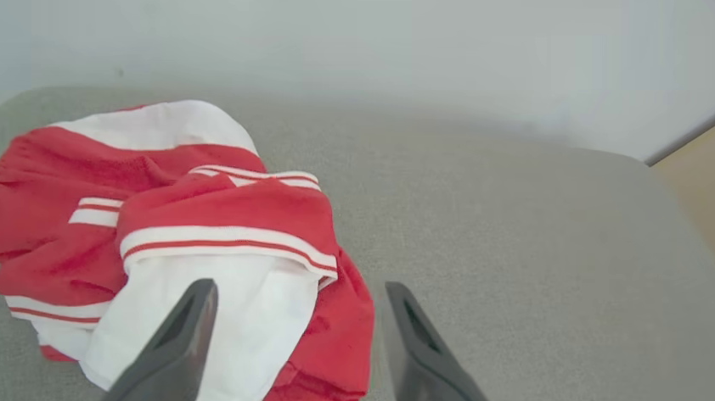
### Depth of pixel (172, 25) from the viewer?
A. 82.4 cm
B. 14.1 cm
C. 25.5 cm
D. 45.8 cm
D.

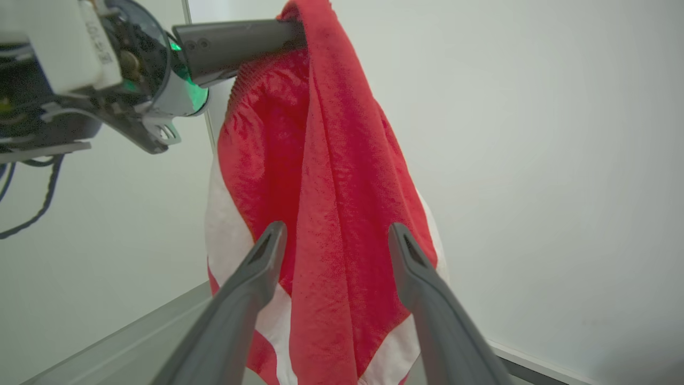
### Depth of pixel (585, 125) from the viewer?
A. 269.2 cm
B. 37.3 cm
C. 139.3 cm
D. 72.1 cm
B.

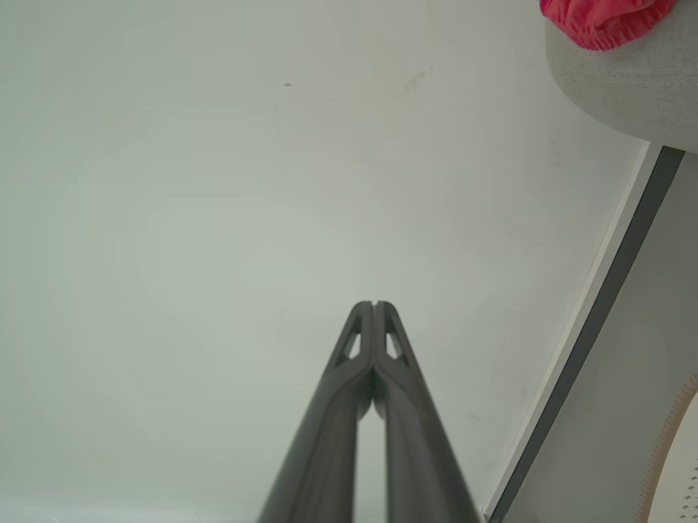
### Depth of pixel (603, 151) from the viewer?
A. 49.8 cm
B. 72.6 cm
A.

